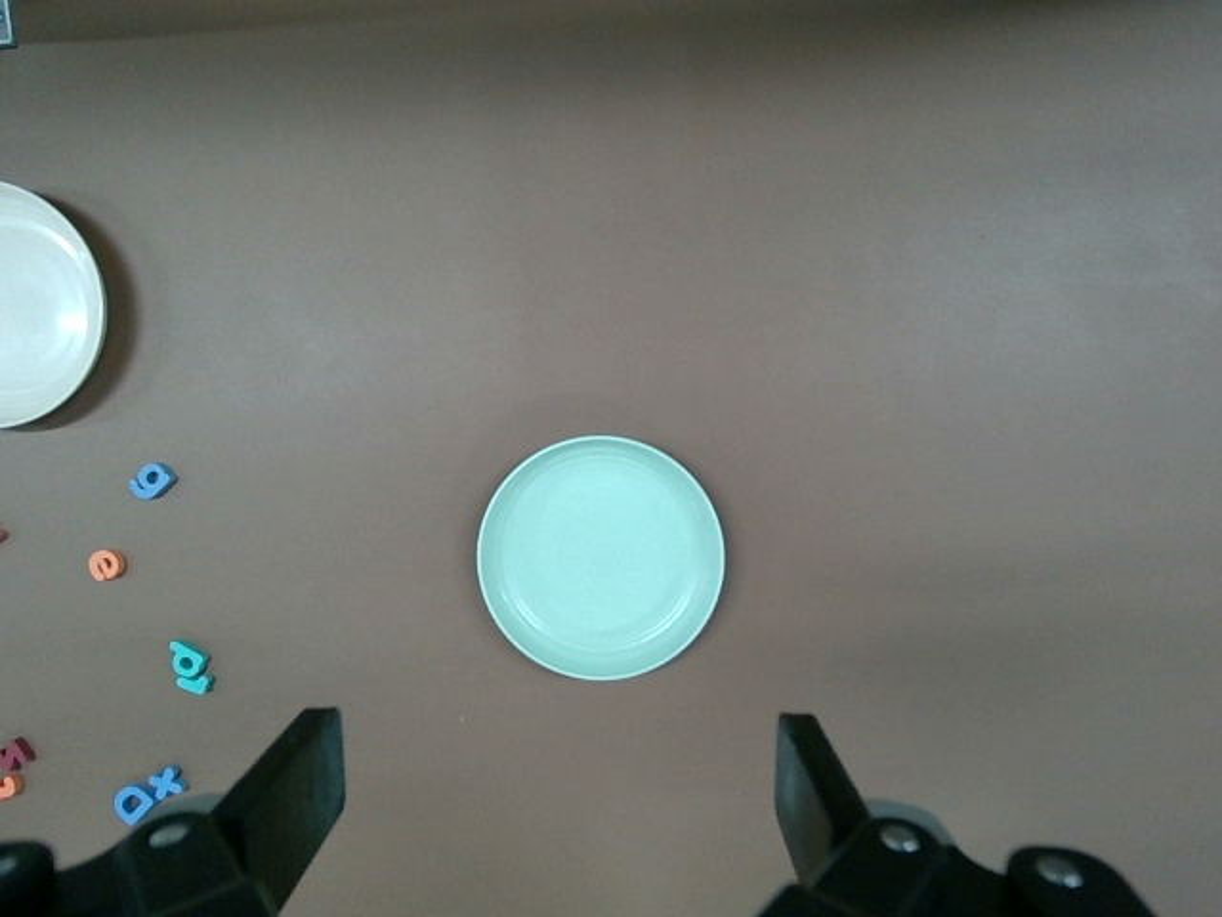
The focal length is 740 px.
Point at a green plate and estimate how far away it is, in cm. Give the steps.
Pixel: (602, 558)
Edge pixels: (476, 558), (724, 558)
Size in the image = 724 - 476 = 248 px
Real size ≈ 20.0 cm
Depth = focal length × real size / size in the image = 740 × 20.0 / 248 = 59.7 cm
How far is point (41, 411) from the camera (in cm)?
59.3
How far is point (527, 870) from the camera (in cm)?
63.8
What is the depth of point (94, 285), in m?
0.588
